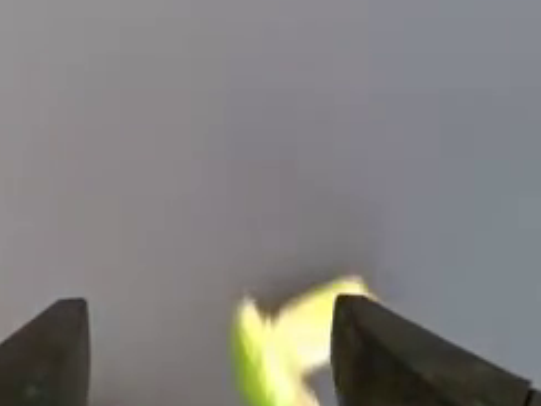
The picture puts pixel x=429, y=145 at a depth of 15.6cm.
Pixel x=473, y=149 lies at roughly 15.5cm from the camera.
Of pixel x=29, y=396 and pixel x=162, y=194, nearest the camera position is pixel x=29, y=396.
